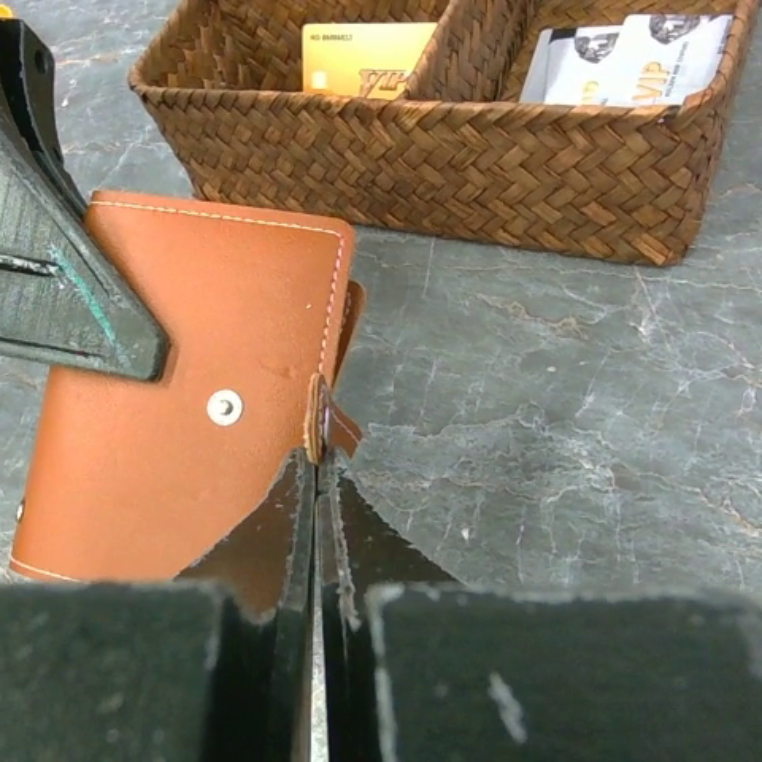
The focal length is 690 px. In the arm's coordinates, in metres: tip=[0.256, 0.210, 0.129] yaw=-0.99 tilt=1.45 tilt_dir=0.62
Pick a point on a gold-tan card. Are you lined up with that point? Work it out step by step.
Gold-tan card: at (359, 56)
Going straight down, the gripper lands at: (420, 599)
Error right in the picture ≈ -0.004 m
Error up in the picture ≈ 0.267 m
Picture right, in the arm's axes = (cos(yaw), sin(yaw)) = (cos(-0.99), sin(-0.99)) = (0.549, -0.836)
Picture up, in the arm's axes = (-sin(yaw), cos(yaw)) = (0.836, 0.549)
Move = error right * picture right + error up * picture up = -0.004 * (0.549, -0.836) + 0.267 * (0.836, 0.549) = (0.221, 0.150) m
Target = tip + move = (0.256, 0.210) + (0.221, 0.150) = (0.477, 0.360) m
Length of the move = sqrt(0.221^2 + 0.150^2) = 0.267 m
Lined up (within 0.02 m)? 0.267 >= 0.02, so no
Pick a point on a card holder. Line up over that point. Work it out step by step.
Card holder: at (162, 451)
Going straight down, the gripper lands at: (420, 599)
Error right in the picture ≈ -0.044 m
Error up in the picture ≈ 0.012 m
Picture right, in the arm's axes = (cos(yaw), sin(yaw)) = (cos(-0.99), sin(-0.99)) = (0.549, -0.836)
Picture up, in the arm's axes = (-sin(yaw), cos(yaw)) = (0.836, 0.549)
Move = error right * picture right + error up * picture up = -0.044 * (0.549, -0.836) + 0.012 * (0.836, 0.549) = (-0.014, 0.043) m
Target = tip + move = (0.256, 0.210) + (-0.014, 0.043) = (0.242, 0.253) m
Length of the move = sqrt((-0.014)^2 + 0.043^2) = 0.045 m
Lined up to begin with (within 0.02 m)? 0.045 >= 0.02, so no
